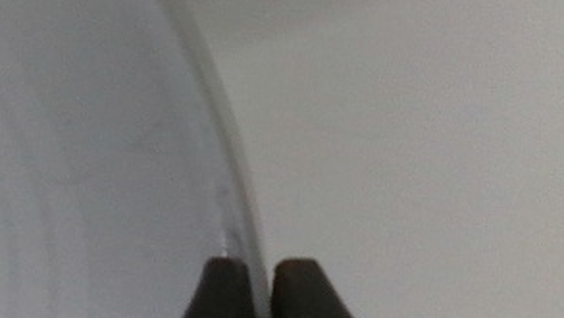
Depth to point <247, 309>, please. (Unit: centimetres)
10.3 cm
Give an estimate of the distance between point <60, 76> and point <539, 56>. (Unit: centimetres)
14.4 cm
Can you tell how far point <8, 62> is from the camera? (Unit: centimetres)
12.9 cm
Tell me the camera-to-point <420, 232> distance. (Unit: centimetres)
24.9 cm
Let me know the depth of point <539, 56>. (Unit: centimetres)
23.2 cm
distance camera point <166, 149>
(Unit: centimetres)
13.5 cm
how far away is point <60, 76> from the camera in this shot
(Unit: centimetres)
12.9 cm
